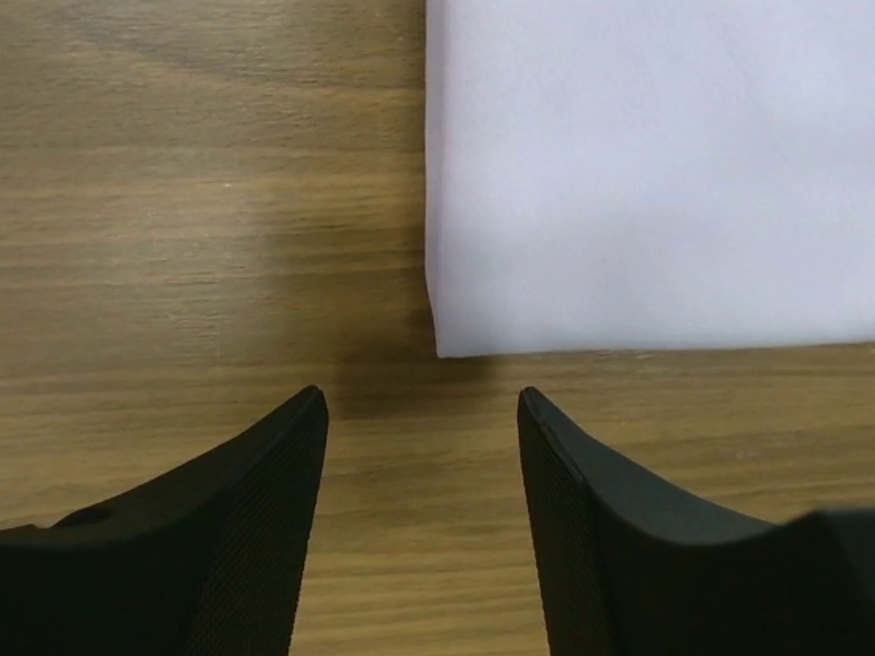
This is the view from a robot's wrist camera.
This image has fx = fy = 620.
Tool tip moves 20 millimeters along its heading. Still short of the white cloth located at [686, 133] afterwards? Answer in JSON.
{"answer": true}
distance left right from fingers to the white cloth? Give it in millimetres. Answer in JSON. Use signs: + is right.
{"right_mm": 60}
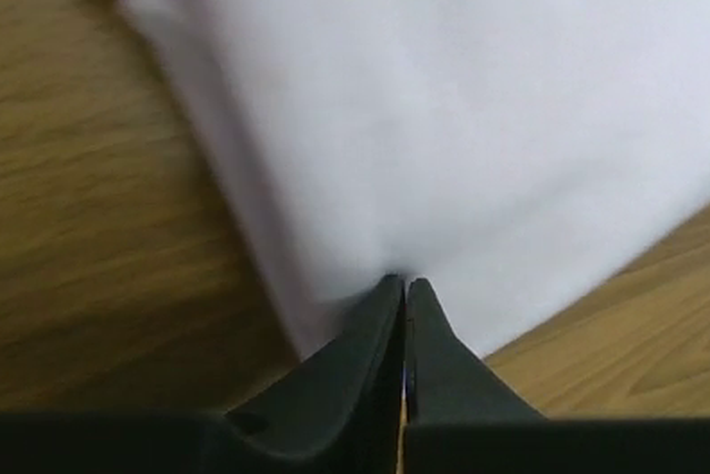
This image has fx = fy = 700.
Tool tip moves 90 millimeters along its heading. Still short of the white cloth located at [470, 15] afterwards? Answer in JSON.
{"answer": false}
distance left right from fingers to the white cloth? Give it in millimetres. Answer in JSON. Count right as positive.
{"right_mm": 14}
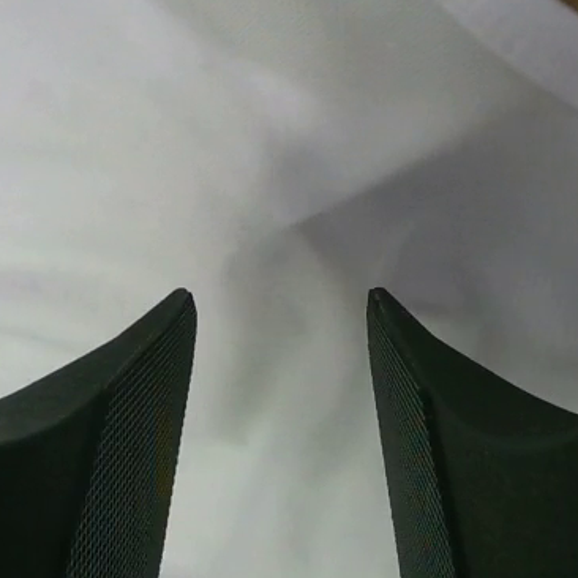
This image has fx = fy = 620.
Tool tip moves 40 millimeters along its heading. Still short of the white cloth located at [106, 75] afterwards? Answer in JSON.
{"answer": true}
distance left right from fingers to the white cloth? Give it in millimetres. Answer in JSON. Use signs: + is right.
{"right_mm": -47}
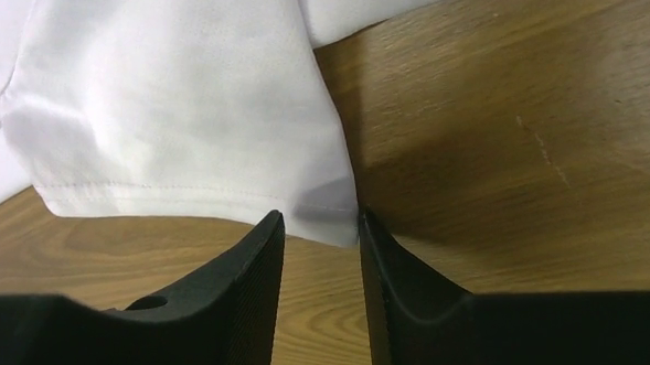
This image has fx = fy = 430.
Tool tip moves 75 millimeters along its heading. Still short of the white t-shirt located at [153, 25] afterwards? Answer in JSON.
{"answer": false}
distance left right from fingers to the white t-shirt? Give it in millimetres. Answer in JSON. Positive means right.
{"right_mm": -56}
